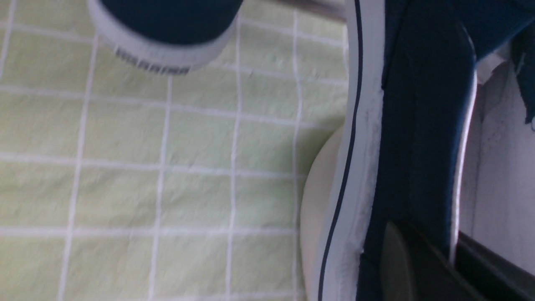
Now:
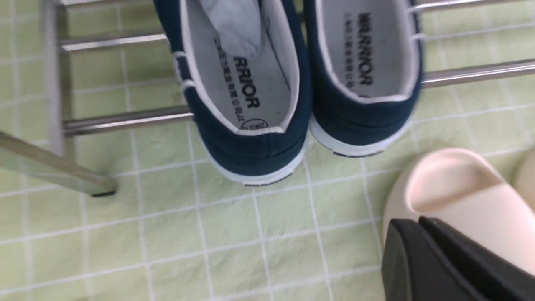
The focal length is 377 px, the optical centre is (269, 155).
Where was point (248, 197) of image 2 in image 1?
[160, 106]
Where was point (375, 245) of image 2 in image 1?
[291, 205]
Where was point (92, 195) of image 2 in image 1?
out of view
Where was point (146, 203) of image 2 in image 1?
[8, 71]
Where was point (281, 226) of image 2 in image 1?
[192, 157]
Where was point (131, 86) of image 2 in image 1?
out of view
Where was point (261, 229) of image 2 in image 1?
[165, 152]
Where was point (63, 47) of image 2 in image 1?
out of view
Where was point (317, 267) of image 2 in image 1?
[222, 215]
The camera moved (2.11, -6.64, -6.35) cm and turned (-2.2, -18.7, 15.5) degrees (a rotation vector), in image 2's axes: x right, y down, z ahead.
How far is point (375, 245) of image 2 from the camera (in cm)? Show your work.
In image 1: (291, 205)
Lens distortion: small
Corrected for the turn = (291, 205) rotated by (2.2, 18.7, -15.5) degrees = (432, 168)
Shift in y = 168 - 245 = -77 px
Pixels from centre = 168 - 155 = 13 px
Depth = (focal length × move down - pixels from centre × move ahead) / shift = (377 × (-6.64) - 13 × (-6.35)) / (-77) = (-2503.28 - (-82.55)) / (-77) = -2420.73 / (-77) = 31.4 cm
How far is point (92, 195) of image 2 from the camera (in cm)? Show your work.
In image 1: out of view, so can't triangulate
Depth ≈ 31.7 cm
